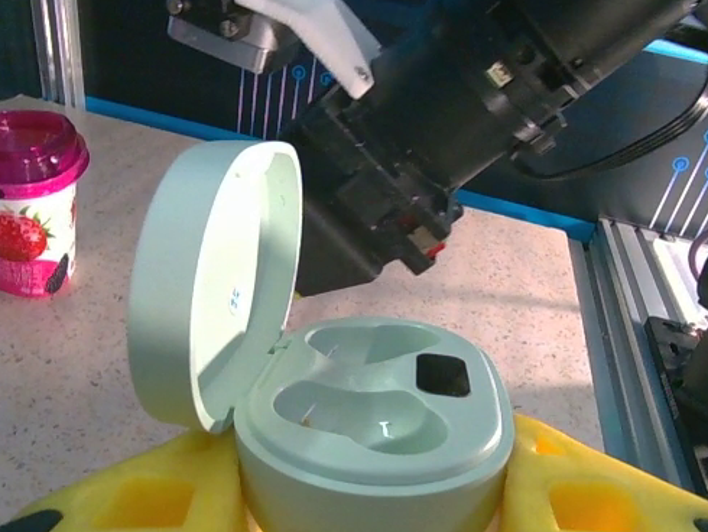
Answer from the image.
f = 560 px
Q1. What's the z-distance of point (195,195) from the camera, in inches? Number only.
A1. 2.6

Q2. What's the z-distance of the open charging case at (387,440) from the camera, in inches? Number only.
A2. 3.0

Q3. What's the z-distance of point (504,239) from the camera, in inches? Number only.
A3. 23.5

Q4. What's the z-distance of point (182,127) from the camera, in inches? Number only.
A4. 29.6

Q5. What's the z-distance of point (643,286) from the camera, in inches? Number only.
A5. 22.0

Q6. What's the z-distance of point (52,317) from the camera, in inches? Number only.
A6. 15.4

